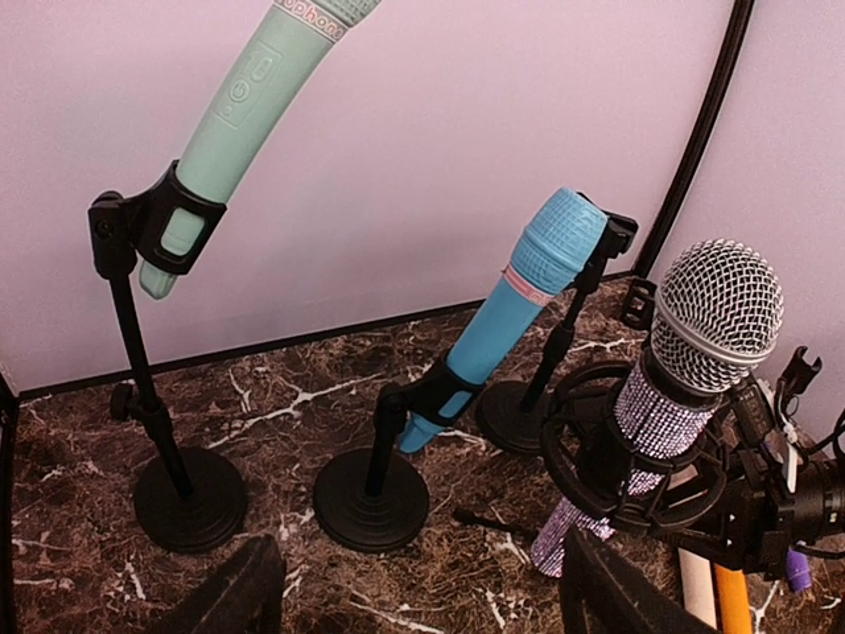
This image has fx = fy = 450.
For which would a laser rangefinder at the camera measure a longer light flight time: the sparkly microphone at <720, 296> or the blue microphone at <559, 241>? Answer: The blue microphone.
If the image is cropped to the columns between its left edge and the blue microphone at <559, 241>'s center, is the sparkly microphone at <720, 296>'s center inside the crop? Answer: No.
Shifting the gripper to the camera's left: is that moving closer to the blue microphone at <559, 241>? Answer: No.
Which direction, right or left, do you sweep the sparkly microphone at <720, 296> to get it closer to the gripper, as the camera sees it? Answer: Left.
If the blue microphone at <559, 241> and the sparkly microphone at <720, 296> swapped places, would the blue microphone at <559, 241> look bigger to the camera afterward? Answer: Yes.
